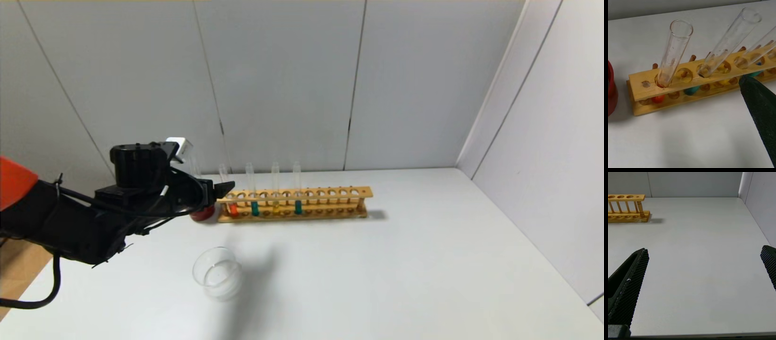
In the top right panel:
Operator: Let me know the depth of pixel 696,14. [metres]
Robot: 0.405 metres
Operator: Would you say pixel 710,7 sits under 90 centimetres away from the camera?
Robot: yep
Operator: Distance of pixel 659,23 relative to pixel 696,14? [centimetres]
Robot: 9.6 centimetres
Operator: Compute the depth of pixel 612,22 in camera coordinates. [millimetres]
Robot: 335 millimetres
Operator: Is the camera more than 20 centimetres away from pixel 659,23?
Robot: yep
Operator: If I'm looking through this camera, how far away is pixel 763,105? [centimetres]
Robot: 10.2 centimetres
